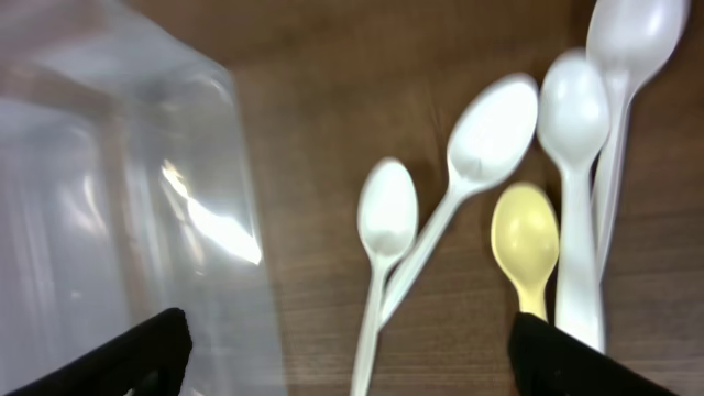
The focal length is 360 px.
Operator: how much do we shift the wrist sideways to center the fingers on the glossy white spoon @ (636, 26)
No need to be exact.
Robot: 13 centimetres to the right
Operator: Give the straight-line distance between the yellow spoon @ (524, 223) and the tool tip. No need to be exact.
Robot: around 13 centimetres
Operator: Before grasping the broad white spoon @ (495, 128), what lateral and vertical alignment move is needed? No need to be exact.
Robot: 8 centimetres to the right and 3 centimetres up
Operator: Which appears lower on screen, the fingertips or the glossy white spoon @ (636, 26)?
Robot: the fingertips
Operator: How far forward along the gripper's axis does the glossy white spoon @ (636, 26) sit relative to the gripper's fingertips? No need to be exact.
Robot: around 11 centimetres
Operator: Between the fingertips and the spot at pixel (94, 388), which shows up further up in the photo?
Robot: the fingertips
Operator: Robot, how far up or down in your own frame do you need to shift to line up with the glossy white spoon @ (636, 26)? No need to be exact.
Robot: 7 centimetres up
